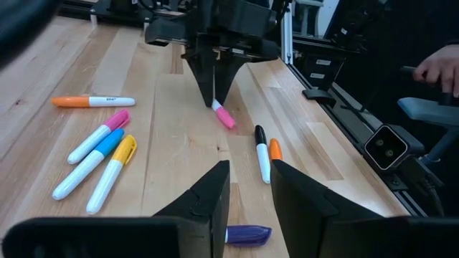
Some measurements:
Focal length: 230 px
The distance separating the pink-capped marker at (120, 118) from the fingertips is 21 centimeters.
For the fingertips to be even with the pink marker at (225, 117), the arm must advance 20 centimeters.
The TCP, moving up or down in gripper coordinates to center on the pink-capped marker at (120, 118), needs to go 2 centimeters down.
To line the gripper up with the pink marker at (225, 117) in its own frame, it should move 2 centimeters to the left and 3 centimeters down.
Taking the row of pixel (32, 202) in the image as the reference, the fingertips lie above it.
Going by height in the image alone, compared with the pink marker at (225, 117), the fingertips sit lower.
